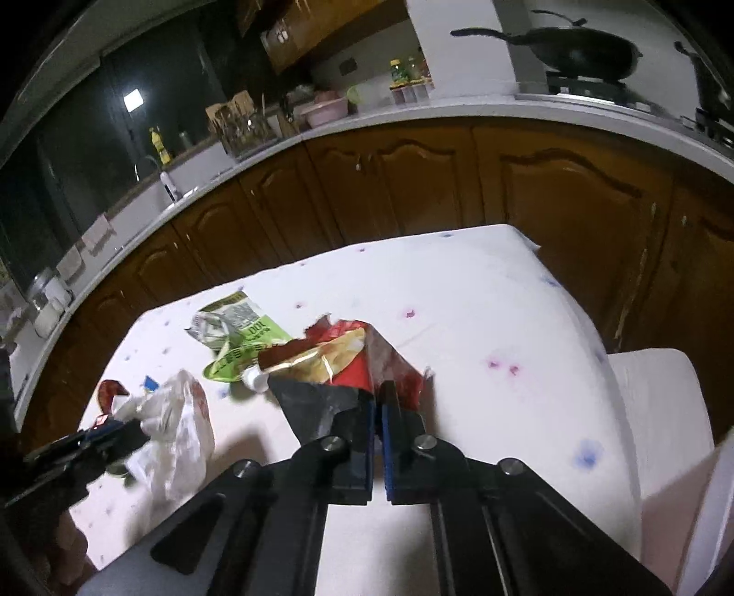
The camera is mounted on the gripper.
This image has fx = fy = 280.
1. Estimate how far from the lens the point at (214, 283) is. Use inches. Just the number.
45.8
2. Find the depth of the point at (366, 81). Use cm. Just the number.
117.7
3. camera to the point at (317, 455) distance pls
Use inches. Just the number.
2.9
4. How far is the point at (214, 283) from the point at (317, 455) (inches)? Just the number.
51.9
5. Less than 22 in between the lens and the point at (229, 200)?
nope
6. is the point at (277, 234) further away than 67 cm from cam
yep
